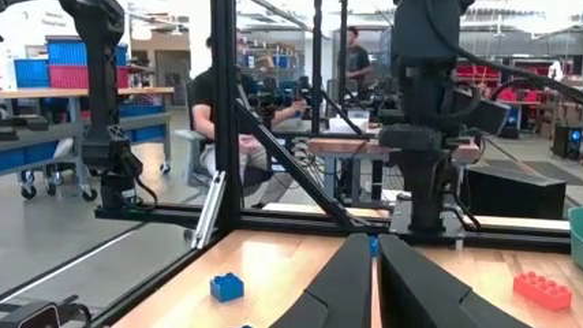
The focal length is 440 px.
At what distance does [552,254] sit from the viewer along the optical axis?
67.4 centimetres

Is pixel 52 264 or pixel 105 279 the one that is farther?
pixel 52 264

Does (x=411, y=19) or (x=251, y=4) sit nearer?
(x=411, y=19)

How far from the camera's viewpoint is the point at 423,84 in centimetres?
45.4

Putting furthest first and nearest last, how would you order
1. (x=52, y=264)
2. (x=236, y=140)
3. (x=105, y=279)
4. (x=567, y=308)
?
(x=52, y=264), (x=105, y=279), (x=236, y=140), (x=567, y=308)

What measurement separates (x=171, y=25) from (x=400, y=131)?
5650mm

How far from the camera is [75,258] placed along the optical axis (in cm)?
312.5

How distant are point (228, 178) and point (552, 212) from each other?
2.212 metres

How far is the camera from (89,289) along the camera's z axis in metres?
2.761

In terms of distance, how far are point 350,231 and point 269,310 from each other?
298 mm

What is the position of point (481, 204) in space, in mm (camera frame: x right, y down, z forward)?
(1129, 238, 2511)

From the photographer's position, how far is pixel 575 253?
0.624 meters

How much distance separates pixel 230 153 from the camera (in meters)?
0.831

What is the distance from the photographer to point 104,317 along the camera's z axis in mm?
523

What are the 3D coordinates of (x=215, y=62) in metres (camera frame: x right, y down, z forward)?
(-0.132, -0.179, 0.802)

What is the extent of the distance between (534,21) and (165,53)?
14.491ft

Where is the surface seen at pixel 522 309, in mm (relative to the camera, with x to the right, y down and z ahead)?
(285, 179, 510)

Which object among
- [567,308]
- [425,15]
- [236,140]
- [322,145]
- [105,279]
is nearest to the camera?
[425,15]

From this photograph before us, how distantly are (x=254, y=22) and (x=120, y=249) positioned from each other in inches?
119.20

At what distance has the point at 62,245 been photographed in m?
3.479

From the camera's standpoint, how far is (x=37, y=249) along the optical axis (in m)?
3.396

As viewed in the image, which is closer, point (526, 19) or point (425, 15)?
point (425, 15)

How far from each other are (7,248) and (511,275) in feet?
12.274
